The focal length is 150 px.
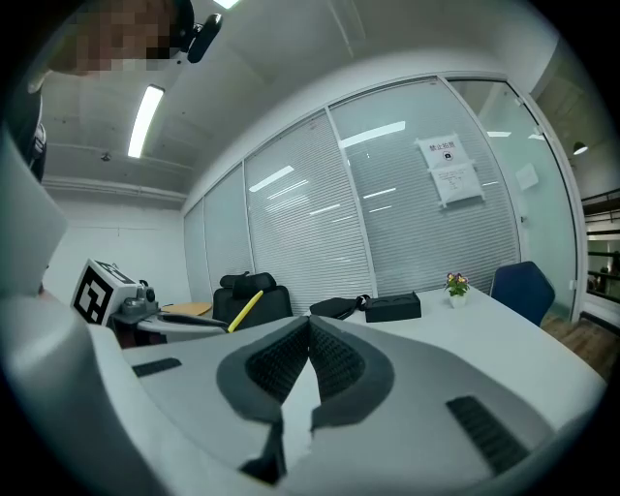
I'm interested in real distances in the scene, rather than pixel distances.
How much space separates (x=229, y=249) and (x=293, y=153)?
1239mm

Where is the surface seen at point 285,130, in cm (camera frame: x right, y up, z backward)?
(-24.0, 112.8, -118.8)

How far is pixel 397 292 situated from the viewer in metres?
0.81

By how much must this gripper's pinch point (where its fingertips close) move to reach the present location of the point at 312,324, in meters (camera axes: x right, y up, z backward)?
(0.009, -0.001, 0.012)

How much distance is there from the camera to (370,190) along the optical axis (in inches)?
34.95

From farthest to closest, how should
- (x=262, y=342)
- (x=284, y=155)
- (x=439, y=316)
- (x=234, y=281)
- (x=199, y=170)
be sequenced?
1. (x=199, y=170)
2. (x=284, y=155)
3. (x=234, y=281)
4. (x=439, y=316)
5. (x=262, y=342)

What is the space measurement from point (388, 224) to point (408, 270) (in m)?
0.31

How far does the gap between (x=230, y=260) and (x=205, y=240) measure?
71.9cm

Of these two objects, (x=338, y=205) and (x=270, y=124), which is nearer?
(x=338, y=205)

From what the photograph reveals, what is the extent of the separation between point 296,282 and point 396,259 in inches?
29.37

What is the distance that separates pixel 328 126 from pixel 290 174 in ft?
1.73

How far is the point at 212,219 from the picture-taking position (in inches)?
70.17

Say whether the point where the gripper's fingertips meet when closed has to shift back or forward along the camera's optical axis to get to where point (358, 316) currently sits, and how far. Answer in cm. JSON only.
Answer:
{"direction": "forward", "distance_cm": 57.0}

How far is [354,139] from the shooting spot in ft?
3.01

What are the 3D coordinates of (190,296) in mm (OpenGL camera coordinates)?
(-2330, -985, -2292)

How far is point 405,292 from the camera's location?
0.79m

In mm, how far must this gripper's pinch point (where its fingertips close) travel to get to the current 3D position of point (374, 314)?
602

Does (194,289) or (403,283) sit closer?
(403,283)

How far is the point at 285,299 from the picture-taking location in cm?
109.7

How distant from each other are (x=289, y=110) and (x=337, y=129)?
675mm

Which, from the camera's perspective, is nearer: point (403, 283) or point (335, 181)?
point (403, 283)

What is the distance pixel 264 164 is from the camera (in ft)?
4.32

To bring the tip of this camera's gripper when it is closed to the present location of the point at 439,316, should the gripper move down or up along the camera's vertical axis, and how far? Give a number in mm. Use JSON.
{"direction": "down", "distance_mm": 226}

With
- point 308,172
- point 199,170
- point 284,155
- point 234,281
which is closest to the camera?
point 234,281

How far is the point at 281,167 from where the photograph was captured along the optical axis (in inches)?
48.02

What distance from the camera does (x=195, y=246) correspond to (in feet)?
6.88

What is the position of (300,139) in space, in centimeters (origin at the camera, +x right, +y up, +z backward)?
(-8.2, 95.7, -112.7)
